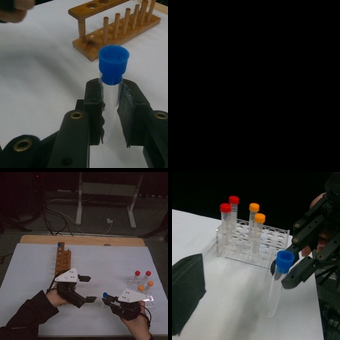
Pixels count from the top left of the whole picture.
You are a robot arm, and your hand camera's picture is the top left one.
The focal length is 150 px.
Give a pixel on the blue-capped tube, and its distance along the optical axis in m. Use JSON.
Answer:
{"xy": [113, 64], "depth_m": 0.066}

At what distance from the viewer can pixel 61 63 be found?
1.026 feet

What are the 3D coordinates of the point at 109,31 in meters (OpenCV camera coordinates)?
(0.059, -0.120, 0.345)

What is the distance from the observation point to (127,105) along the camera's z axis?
0.265ft

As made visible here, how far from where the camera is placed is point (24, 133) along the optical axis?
22.1 centimetres

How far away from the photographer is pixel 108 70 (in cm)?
7.0

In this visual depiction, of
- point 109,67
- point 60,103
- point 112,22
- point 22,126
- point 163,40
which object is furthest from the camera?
point 112,22

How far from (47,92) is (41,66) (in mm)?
67

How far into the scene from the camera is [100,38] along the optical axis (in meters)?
0.334

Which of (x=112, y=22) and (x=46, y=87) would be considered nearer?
(x=46, y=87)

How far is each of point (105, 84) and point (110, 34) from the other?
0.290m

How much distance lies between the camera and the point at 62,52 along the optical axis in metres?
0.336

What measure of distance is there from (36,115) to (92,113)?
0.598 ft

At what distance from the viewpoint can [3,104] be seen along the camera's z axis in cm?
25.6

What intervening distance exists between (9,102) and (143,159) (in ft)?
0.721

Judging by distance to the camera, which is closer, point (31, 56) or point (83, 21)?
point (83, 21)

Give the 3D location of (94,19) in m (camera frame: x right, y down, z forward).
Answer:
(0.031, -0.182, 0.425)

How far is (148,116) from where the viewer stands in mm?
69
